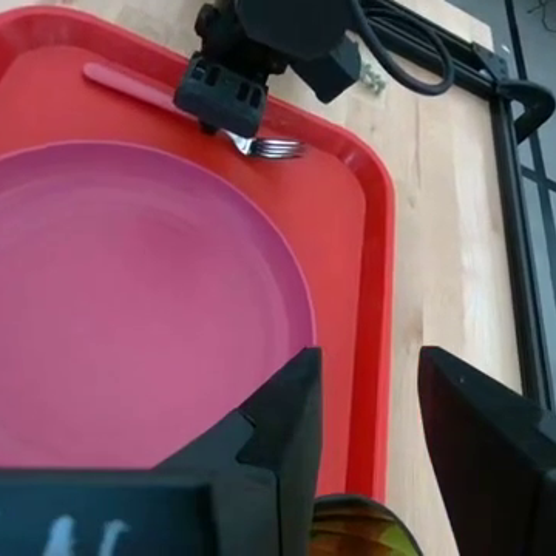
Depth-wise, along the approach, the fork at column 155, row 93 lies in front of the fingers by three hundred forty-four millimetres.
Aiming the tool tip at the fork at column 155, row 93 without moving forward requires one hundred forty-eight millimetres left and fifty-six millimetres up.
